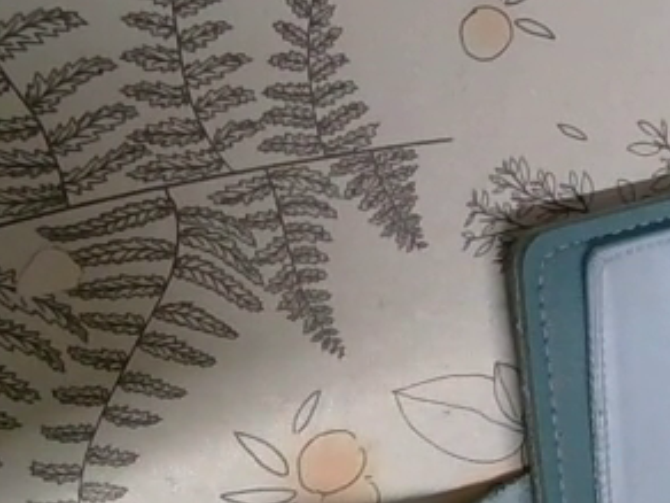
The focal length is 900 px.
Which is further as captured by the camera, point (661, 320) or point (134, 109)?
point (661, 320)

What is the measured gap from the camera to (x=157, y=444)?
124 mm

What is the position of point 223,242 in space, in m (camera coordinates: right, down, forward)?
(-0.015, -0.001, 0.121)

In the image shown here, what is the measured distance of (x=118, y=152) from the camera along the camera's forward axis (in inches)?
4.51

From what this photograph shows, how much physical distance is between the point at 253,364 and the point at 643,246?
6.2 cm

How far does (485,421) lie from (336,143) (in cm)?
5.1

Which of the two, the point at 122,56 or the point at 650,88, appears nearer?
the point at 122,56

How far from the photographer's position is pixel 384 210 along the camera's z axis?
12.8 cm

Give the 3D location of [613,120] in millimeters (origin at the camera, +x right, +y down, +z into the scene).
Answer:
(44, -21, 139)

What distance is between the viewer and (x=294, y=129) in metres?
0.122

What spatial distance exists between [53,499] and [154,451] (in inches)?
0.54

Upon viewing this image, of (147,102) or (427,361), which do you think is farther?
(427,361)

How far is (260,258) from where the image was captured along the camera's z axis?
0.405 feet

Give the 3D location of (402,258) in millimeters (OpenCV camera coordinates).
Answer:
(10, 1, 131)

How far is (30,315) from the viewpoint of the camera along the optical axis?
0.115 metres

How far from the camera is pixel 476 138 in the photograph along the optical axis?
0.131 meters

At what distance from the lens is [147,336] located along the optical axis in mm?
120

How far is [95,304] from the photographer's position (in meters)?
0.117

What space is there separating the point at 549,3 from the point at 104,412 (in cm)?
8.5
